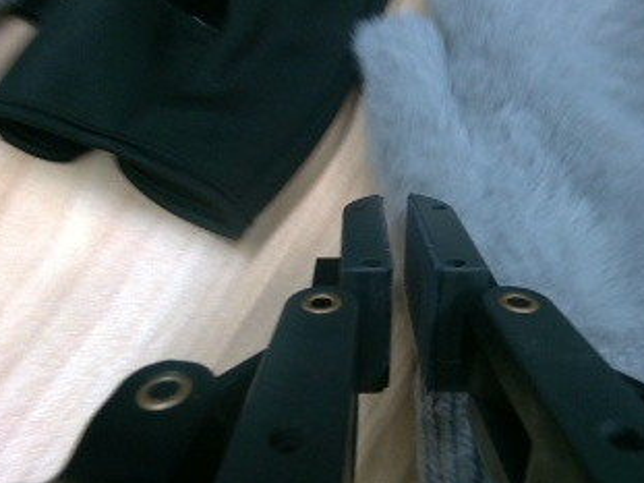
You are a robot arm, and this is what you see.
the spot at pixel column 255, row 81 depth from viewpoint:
136 mm
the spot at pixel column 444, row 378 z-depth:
81 mm
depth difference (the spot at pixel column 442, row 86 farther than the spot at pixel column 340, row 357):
78 mm
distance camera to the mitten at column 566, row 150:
129 mm
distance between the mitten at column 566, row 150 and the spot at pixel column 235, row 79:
101 mm
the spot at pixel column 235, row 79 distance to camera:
135 mm
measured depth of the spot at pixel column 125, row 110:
124 mm
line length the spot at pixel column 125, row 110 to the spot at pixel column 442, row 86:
92 mm
